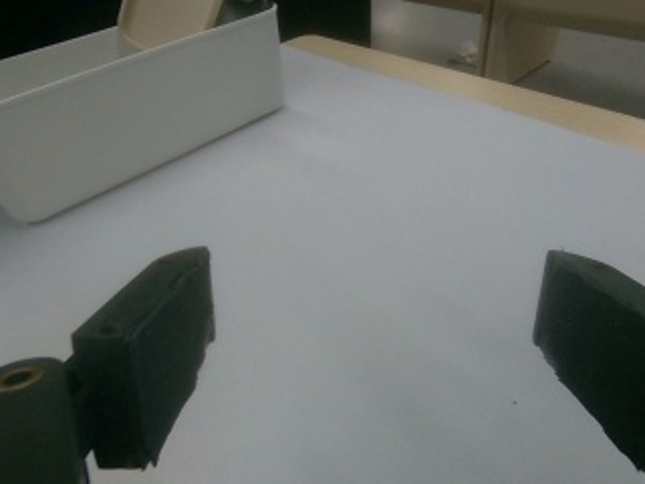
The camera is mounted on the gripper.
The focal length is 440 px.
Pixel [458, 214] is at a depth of 29.9 centimeters.
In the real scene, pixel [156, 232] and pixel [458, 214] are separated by 21.7 centimeters, point to point.
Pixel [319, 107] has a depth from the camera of 44.3 centimeters.
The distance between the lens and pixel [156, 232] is 32.3 centimeters.
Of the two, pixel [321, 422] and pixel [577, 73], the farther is pixel [577, 73].
